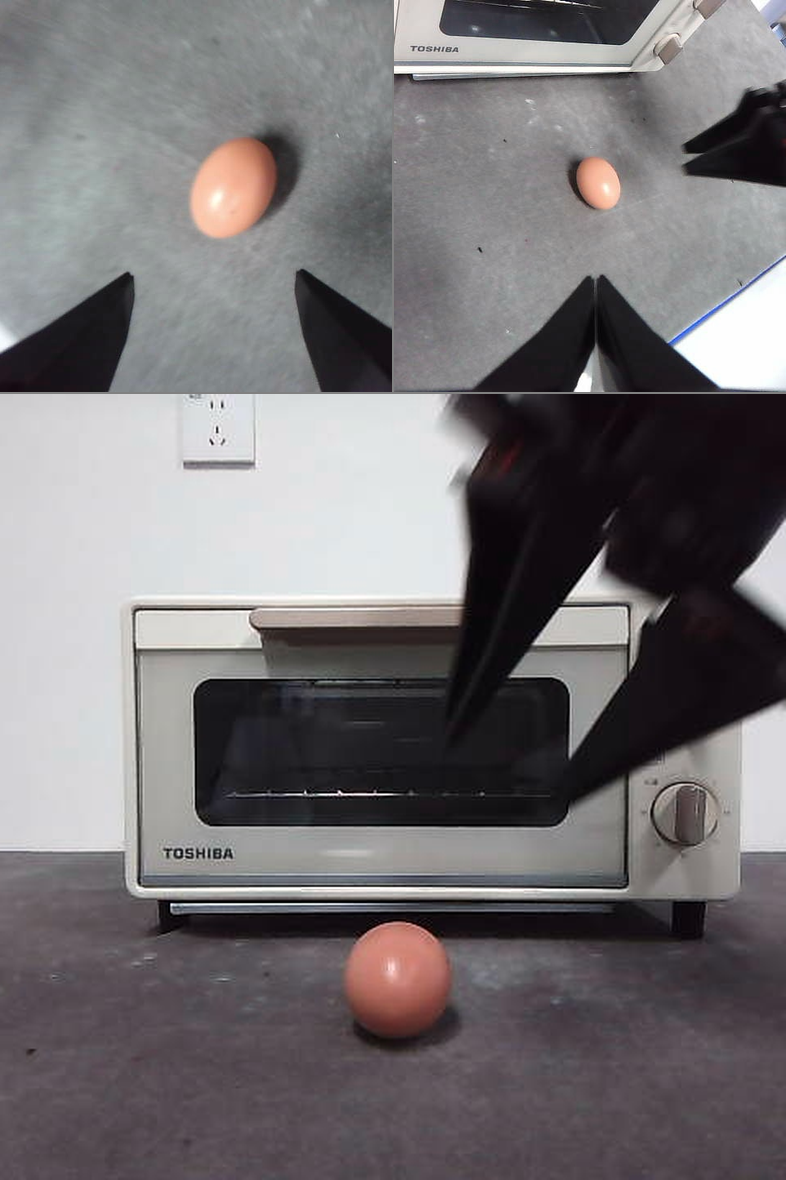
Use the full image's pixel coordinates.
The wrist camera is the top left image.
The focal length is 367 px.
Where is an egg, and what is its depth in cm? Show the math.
Location: (234, 186)
Endpoints: (196, 225), (270, 150)
Apparent size = √((270 − 196)² + (225 − 150)²) = 105 px
Real size ≈ 5.8 cm
Distance from the camera = focal length × real size / apparent size = 367 × 5.8 / 105 = 20.3 cm
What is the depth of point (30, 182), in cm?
29.1
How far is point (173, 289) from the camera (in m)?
0.24
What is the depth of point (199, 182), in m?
0.20
